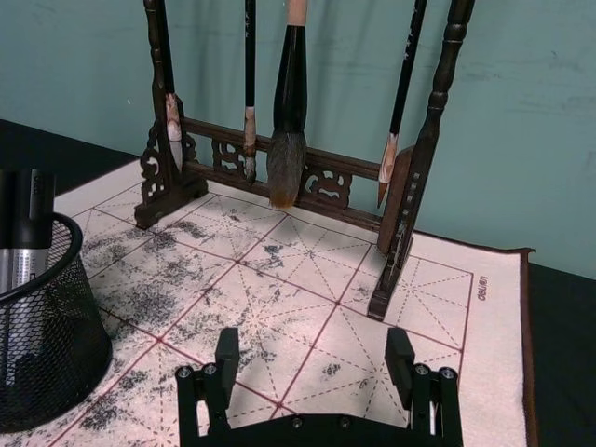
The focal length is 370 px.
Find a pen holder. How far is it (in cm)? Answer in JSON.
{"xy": [54, 340], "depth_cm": 19.4}
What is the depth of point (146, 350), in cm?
25.5
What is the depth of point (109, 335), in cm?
26.4
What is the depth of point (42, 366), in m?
0.194
